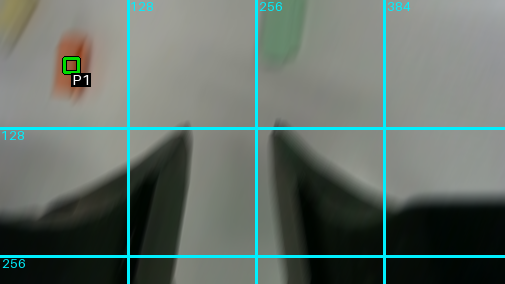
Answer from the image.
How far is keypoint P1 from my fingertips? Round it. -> 16cm
